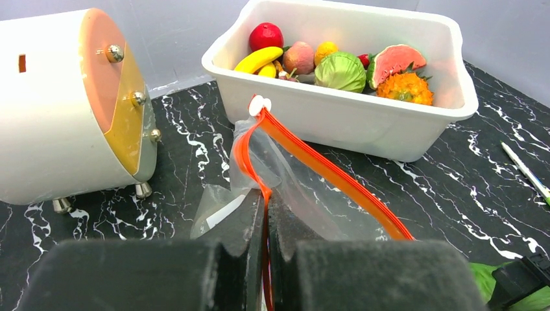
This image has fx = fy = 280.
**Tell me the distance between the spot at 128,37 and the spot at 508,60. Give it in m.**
Estimated: 0.867 m.

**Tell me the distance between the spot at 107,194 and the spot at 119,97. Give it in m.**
Estimated: 0.189 m.

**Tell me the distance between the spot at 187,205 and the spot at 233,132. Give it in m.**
Estimated: 0.175 m.

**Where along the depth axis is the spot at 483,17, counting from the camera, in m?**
The depth is 0.685 m.

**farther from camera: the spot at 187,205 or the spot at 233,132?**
The spot at 233,132 is farther.

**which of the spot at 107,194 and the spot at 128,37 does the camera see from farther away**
Farther: the spot at 128,37

